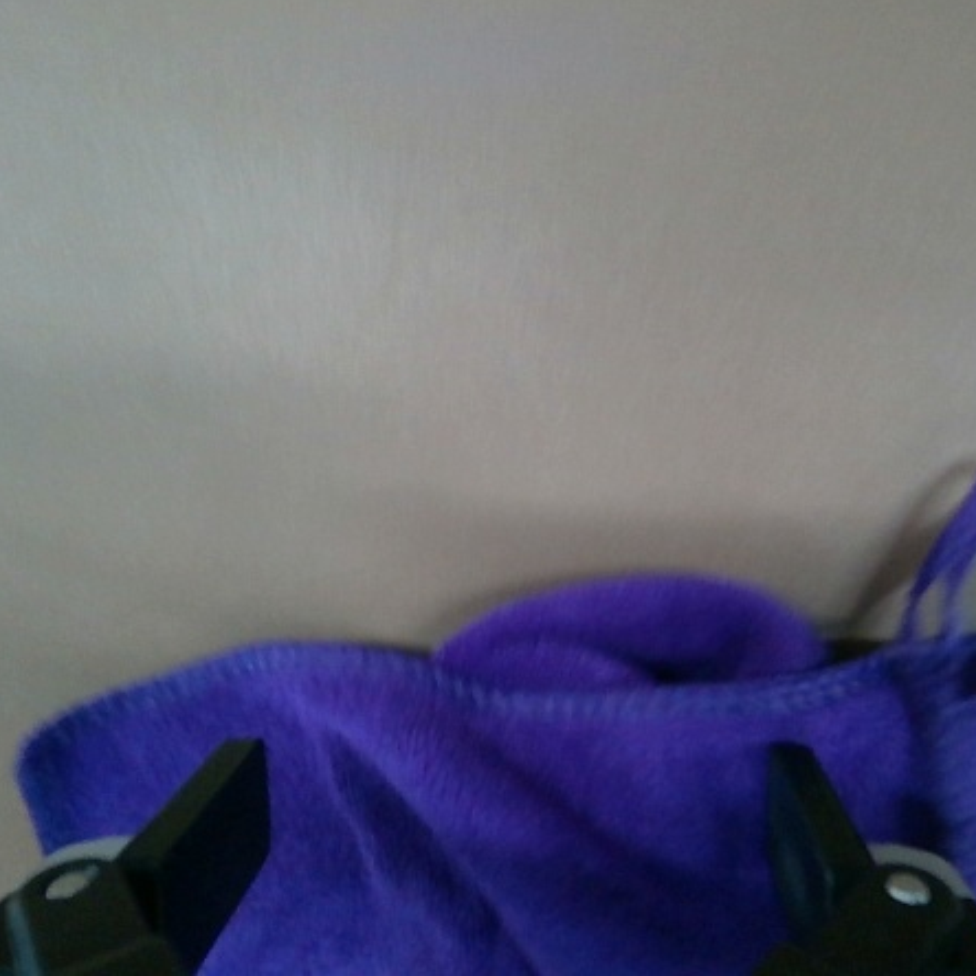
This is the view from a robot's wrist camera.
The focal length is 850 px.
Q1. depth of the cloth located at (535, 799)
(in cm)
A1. 15.0

